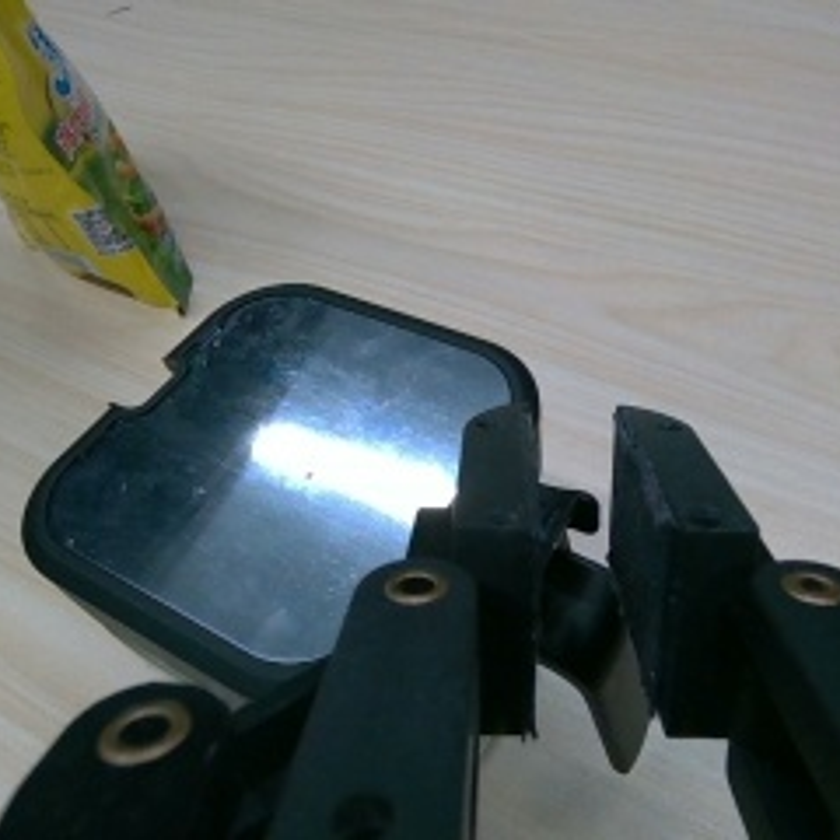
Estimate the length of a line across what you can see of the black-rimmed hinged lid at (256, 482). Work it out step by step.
Real span ≈ 6.9 cm
Opposite edges: (130, 629), (400, 317)
Apparent span = √((400 − 130)² + (629 − 317)²) = 413 px
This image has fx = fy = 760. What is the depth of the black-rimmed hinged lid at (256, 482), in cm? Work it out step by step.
Distance = focal length × real span ÷ apparent span = 760 × 6.9 ÷ 413 = 12.7 cm
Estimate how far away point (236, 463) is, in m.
0.126
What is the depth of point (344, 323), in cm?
14.5
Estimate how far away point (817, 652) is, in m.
0.061
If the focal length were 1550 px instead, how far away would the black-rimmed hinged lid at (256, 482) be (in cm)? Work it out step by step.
Distance = focal length × real span ÷ apparent span = 1550 × 6.9 ÷ 413 = 25.9 cm
